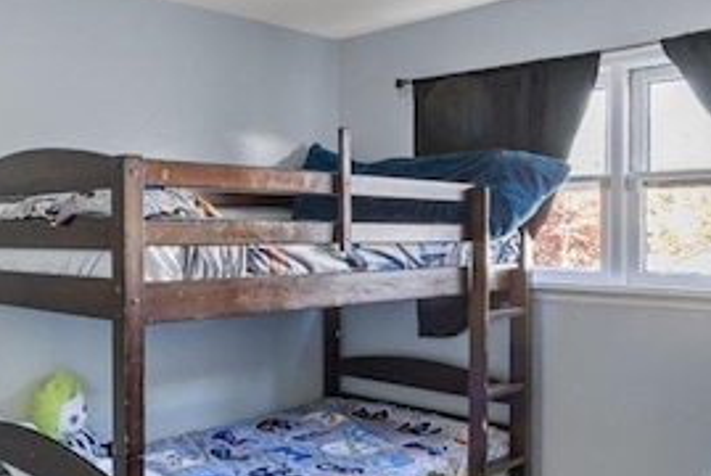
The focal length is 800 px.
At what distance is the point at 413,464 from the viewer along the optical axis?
2.85m

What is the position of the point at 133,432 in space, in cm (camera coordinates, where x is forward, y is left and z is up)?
(185, 54, -47)

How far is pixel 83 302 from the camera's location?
6.46ft

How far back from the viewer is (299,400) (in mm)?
3822

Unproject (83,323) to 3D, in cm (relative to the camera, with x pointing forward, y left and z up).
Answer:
(289, 104, -33)

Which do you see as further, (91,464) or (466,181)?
(466,181)

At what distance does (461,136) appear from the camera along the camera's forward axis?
3638 millimetres

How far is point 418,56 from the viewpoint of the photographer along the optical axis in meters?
3.82

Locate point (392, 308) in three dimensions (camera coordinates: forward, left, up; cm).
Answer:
(381, -15, -34)

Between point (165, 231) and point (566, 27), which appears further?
point (566, 27)

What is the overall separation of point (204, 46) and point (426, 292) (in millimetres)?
1501

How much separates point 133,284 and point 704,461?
86.2 inches

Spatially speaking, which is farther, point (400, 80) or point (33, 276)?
point (400, 80)

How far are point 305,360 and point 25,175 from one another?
1.97 meters

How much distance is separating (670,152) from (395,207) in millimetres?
1034

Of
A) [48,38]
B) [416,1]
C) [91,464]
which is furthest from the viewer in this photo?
[416,1]

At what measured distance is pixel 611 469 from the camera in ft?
10.4

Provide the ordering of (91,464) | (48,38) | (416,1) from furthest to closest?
(416,1) > (48,38) > (91,464)

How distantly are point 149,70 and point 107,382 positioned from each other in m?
1.27

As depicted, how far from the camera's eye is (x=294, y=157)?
3.89 metres

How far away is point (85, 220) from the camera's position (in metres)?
1.98

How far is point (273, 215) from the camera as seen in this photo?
3612mm

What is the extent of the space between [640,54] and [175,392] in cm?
224
